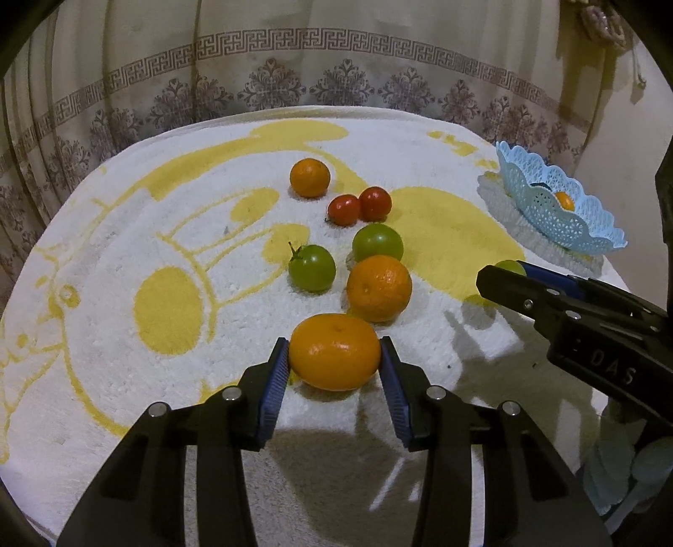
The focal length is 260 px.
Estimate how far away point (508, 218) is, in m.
0.238
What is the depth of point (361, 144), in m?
0.329
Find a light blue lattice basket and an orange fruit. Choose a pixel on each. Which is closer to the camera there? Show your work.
Light blue lattice basket: at (545, 215), depth ~ 18.7 cm
Orange fruit: at (379, 282), depth ~ 14.0 cm
Depths: 14.0 < 18.7
Answer: orange fruit
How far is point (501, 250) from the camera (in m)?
0.206
